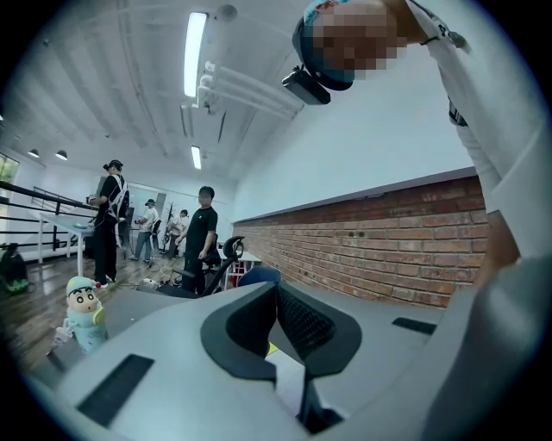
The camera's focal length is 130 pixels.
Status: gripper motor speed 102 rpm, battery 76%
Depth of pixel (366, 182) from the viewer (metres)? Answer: 0.64
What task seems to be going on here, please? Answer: Testing or recording with a gripper
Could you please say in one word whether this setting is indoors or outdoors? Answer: Indoors
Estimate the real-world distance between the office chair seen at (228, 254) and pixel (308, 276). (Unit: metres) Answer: 0.69
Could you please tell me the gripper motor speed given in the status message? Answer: The gripper motor speed is 102 rpm.
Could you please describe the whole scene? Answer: A gripper with dark, textured jaws is in the foreground, with a small cartoon figure in a light blue hat to its left. A person wearing head-mounted gear leans in from the upper right, and several other people stand in the background. The room has a brick and white wall, a white ceiling with strip lights, and a wood-look floor.
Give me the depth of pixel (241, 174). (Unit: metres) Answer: 4.75
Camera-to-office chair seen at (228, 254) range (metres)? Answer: 0.87
